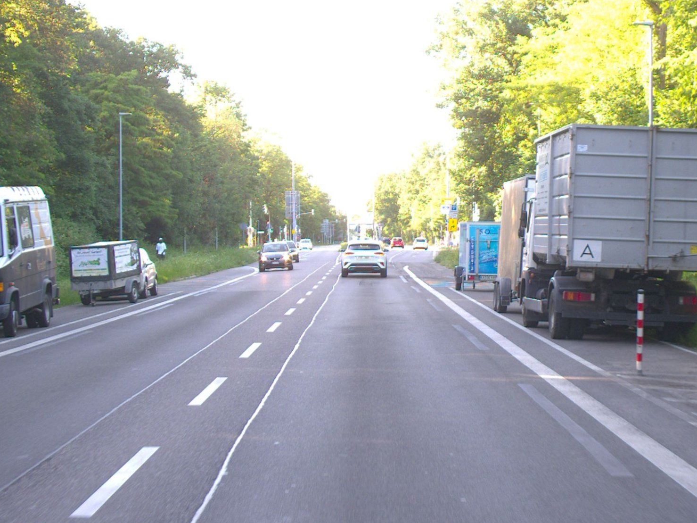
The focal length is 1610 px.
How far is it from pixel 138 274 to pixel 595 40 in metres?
38.9

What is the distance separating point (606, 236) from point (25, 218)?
1118 cm

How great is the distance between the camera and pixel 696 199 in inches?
909

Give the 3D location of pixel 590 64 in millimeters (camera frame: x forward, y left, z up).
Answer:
(73845, -11096, 8953)

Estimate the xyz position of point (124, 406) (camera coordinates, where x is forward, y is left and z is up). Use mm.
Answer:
(14957, 2069, -1329)

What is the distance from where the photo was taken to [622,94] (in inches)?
2592

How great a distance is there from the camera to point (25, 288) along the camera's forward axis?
27856 mm

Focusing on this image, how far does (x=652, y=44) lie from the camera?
239 ft

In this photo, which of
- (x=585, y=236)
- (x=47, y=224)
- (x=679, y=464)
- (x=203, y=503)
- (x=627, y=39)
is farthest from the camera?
(x=627, y=39)

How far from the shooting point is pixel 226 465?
427 inches

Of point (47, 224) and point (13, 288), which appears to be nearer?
point (13, 288)

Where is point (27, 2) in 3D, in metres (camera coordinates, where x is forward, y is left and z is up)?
(55.94, 11.08, 8.87)

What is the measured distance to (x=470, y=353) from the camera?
20959 mm

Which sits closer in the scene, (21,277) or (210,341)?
(210,341)

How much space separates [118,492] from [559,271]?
19.1 metres

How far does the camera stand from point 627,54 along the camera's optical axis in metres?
74.8

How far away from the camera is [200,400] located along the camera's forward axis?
15.2m

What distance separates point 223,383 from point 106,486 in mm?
7007

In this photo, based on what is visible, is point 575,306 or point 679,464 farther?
point 575,306

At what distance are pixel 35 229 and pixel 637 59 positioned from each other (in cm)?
4971

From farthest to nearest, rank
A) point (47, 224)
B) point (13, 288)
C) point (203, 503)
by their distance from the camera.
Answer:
point (47, 224) → point (13, 288) → point (203, 503)

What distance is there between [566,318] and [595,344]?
1.80 m

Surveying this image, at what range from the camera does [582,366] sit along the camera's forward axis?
63.7 feet
